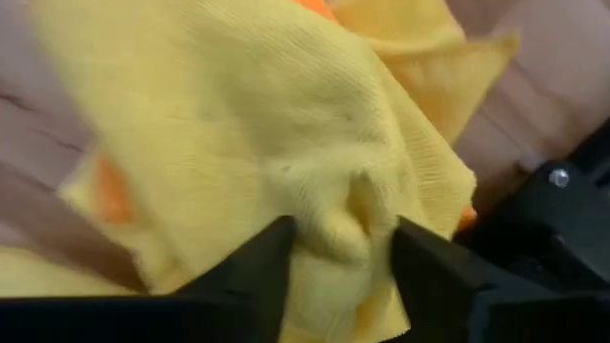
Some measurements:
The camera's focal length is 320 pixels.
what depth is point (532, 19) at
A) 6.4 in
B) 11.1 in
A
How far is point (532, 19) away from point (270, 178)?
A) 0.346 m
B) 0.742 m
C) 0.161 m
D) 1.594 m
C
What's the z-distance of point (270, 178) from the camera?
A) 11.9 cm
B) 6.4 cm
A
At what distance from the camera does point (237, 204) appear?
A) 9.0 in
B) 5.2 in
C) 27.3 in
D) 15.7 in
B
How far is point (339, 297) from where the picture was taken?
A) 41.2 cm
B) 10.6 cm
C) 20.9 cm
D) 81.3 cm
B
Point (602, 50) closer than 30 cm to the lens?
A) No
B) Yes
B
